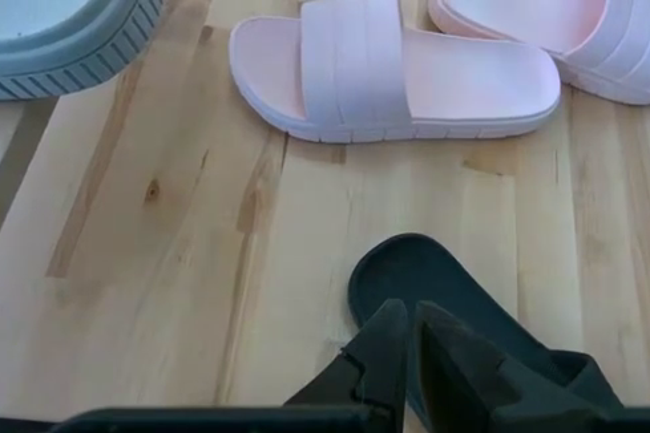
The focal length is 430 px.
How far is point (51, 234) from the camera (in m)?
0.28
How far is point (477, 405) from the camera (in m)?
0.06
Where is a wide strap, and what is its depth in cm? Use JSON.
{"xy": [351, 52], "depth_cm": 28.9}
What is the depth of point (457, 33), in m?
0.37
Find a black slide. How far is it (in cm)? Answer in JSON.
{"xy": [408, 271], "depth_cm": 27.0}
